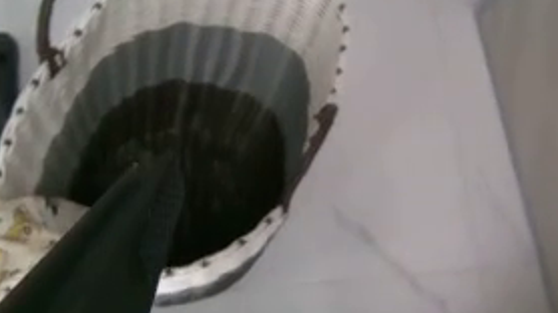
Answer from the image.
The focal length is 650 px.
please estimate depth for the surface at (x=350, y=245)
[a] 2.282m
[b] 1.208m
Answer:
[b] 1.208m
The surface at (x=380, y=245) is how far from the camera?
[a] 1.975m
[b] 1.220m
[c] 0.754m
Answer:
[b] 1.220m
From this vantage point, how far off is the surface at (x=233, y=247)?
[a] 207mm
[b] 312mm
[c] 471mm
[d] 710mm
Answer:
[d] 710mm
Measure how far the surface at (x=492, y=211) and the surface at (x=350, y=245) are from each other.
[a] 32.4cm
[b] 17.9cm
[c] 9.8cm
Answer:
[a] 32.4cm
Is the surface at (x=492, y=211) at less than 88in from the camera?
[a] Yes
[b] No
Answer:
[a] Yes
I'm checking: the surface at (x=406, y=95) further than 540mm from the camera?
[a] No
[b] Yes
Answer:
[b] Yes
